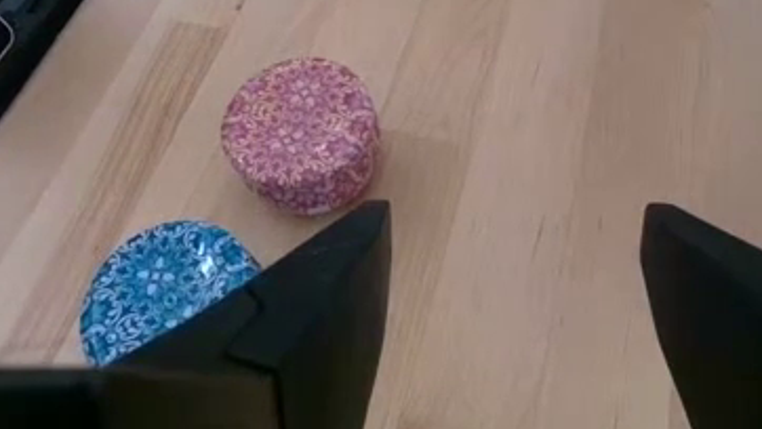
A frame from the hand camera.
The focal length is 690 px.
1. Would a move to the left bring the gripper in line with the pink tin @ column 302, row 135?
Yep
2. Along the line the hand is pointing, how far ahead of the fingertips does the pink tin @ column 302, row 135 lie?
15.5 centimetres
